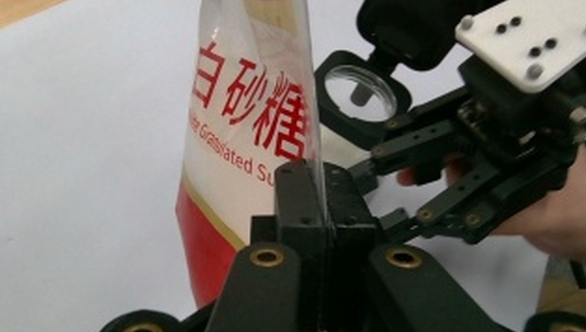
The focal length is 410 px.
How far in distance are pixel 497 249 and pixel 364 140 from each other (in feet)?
0.61

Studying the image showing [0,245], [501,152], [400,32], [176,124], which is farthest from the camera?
[176,124]

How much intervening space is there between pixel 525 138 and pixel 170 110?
259 mm

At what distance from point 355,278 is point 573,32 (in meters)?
0.16

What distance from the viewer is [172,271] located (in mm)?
267

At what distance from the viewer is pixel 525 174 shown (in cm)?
20.7

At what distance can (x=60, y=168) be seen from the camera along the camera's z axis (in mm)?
282

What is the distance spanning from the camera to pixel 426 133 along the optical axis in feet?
0.81

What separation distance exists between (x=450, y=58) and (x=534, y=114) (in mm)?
359

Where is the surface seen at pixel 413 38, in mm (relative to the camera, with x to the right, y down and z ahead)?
(88, -94, 309)

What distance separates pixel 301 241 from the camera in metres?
0.08

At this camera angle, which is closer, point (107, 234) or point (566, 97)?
point (566, 97)

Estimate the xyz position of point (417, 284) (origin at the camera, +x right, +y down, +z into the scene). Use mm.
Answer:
(21, 20, 68)

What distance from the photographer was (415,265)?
0.07 meters

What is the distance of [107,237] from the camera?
0.27 metres

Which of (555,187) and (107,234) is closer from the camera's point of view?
(555,187)

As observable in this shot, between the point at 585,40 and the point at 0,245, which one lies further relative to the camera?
the point at 0,245

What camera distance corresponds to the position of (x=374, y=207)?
353 millimetres

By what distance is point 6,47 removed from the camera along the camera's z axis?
0.33m

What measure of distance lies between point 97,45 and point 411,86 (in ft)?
1.07

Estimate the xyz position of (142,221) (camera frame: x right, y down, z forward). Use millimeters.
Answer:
(-107, 39, 280)

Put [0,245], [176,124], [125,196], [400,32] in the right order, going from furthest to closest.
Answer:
[176,124] → [400,32] → [125,196] → [0,245]

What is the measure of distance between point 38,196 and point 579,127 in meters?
0.31
